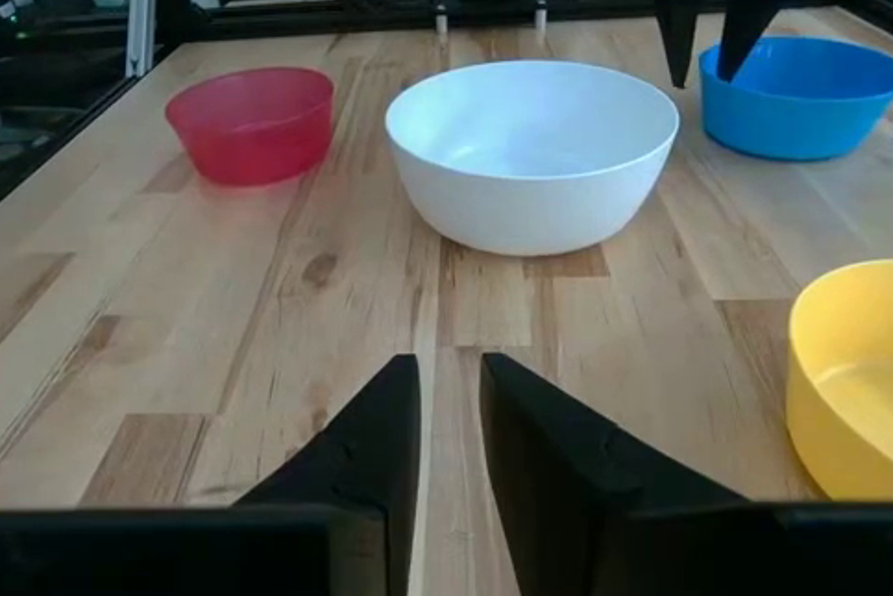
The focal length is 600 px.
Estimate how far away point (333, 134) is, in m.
0.483
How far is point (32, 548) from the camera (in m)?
0.034
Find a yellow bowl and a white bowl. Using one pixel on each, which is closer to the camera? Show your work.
Yellow bowl: pixel (882, 384), depth ≈ 24.1 cm
White bowl: pixel (529, 139), depth ≈ 40.7 cm
Depths: 24.1 < 40.7
Closer: yellow bowl
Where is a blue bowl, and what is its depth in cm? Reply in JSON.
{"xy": [797, 111], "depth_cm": 36.0}
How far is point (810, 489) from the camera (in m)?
0.210
